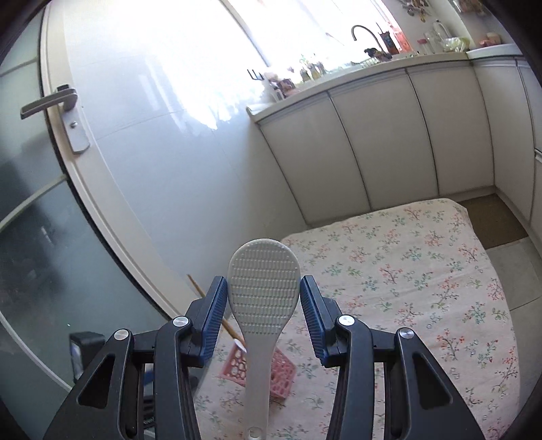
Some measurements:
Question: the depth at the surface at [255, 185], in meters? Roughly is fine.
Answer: It's 0.90 m away.

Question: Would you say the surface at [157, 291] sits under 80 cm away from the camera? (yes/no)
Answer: yes

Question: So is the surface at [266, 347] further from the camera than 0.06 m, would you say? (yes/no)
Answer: yes

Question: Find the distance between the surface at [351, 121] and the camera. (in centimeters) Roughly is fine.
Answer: Approximately 80 cm.

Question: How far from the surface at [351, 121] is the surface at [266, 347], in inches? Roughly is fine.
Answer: 38 in

